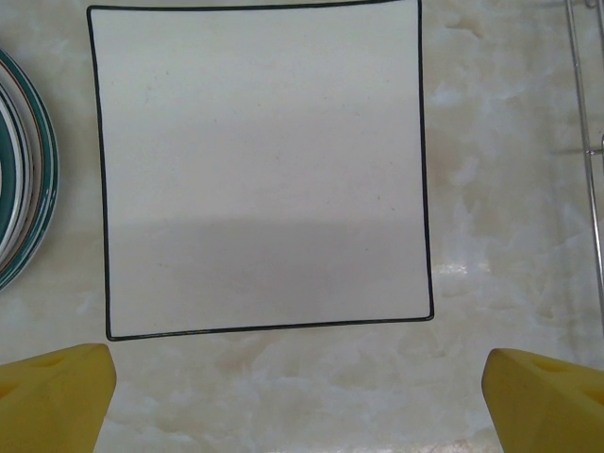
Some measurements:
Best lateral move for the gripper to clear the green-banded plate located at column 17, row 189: right.
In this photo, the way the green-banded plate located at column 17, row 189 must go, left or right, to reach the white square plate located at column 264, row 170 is right.
